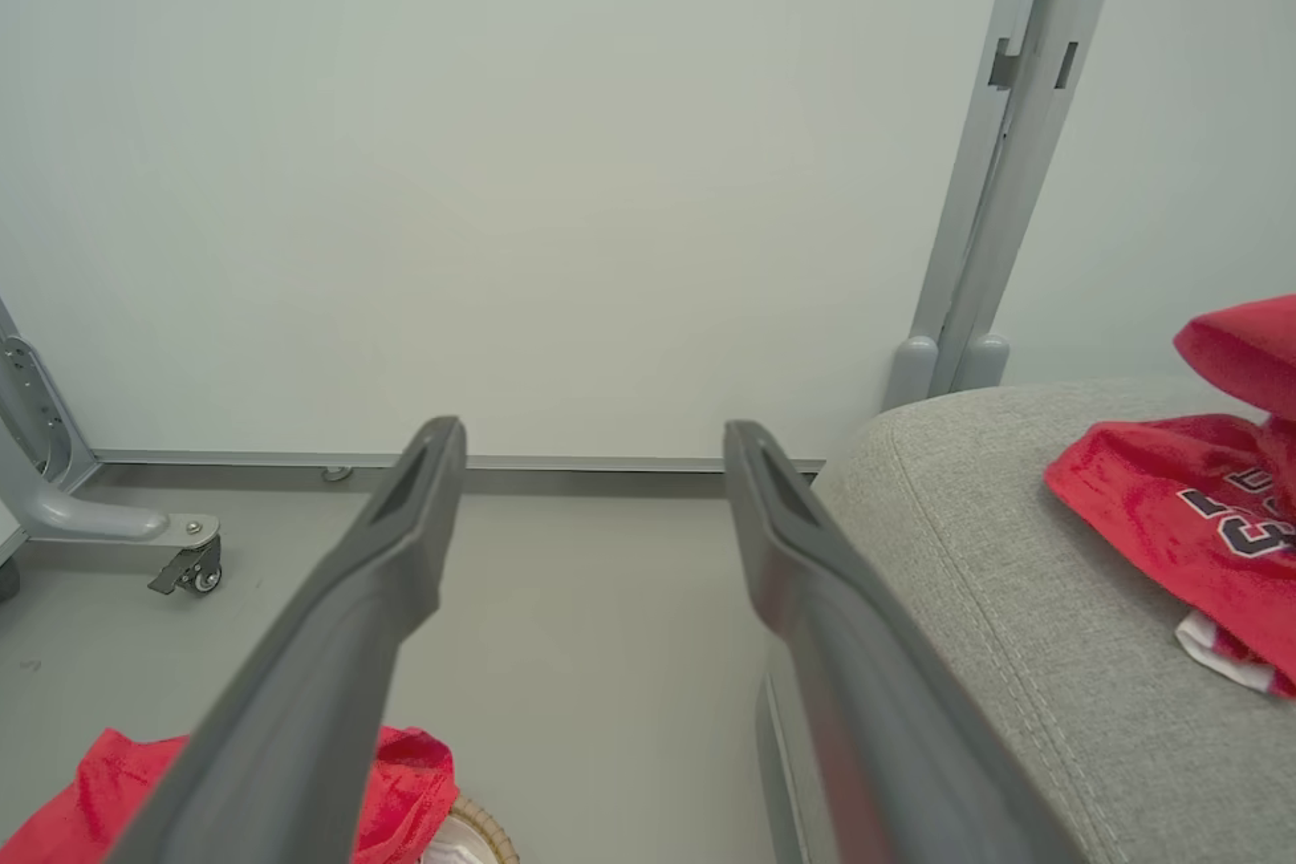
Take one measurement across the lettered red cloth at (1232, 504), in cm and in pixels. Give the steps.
Physical size ~ 13.1 cm
Edges: (1232, 308), (1232, 678)
Size in the image = 678 - 308 = 370 px
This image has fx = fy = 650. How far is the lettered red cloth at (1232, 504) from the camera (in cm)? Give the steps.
Depth = focal length * physical size / size in the image = 650 * 13.1 / 370 = 23.0 cm
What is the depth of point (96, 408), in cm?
76.6
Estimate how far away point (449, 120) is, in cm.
56.3
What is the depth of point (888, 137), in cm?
54.9
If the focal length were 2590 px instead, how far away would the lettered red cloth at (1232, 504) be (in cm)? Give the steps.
Depth = focal length * physical size / size in the image = 2590 * 13.1 / 370 = 91.7 cm
